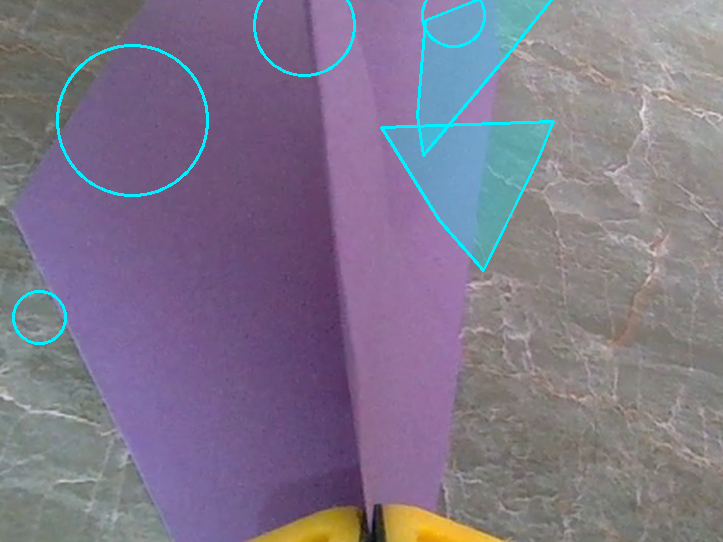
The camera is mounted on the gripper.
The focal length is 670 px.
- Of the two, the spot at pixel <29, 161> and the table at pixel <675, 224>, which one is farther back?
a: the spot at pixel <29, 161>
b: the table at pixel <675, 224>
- b
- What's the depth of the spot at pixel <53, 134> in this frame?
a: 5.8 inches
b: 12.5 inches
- a
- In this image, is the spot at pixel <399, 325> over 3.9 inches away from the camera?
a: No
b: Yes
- b
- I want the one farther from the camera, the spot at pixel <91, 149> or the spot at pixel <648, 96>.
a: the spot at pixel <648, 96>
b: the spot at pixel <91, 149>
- a
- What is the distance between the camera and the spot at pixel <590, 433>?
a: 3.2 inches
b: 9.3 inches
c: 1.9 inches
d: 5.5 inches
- d
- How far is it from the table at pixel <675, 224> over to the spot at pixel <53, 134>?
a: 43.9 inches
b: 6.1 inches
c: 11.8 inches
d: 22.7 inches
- b
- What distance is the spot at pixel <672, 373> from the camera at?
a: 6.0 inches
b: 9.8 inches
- a
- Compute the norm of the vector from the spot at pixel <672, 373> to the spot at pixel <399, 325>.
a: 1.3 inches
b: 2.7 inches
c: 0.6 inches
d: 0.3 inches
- b
